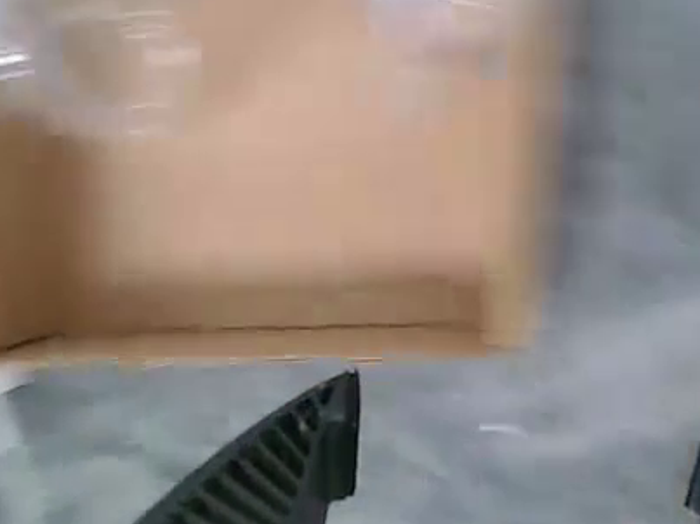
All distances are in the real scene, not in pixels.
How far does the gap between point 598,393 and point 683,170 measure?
7.5 cm

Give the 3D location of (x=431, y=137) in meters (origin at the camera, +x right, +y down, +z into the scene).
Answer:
(0.026, -0.040, 0.249)

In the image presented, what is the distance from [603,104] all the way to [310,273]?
0.353 feet

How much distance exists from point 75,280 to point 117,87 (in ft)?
0.211

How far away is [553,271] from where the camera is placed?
0.243 meters

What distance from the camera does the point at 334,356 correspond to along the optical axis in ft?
0.759

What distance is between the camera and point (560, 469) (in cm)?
24.5

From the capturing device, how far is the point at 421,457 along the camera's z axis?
25.3 cm

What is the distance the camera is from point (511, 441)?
248 millimetres

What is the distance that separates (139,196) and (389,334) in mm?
93

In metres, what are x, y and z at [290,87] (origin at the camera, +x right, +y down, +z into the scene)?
(-0.019, -0.056, 0.256)

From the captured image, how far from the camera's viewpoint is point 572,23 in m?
0.240

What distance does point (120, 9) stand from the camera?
0.866 ft

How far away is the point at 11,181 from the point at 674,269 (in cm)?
20.6

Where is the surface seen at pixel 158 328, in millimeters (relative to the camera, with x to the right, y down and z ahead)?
(-62, 22, 266)

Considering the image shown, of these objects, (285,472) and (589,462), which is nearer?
(285,472)

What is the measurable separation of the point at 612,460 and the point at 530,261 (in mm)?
69

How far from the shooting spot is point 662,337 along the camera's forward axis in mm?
238

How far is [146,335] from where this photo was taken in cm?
26.3

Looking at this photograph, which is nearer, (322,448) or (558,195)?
(322,448)
